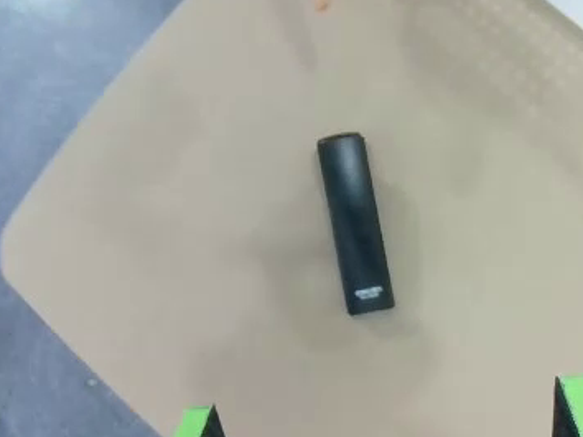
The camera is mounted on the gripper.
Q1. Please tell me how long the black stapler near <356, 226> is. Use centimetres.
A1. It comes to about 11.1 centimetres.

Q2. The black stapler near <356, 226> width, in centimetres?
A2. I'd estimate 2.8 centimetres.

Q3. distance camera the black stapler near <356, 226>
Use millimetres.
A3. 358 millimetres or so.

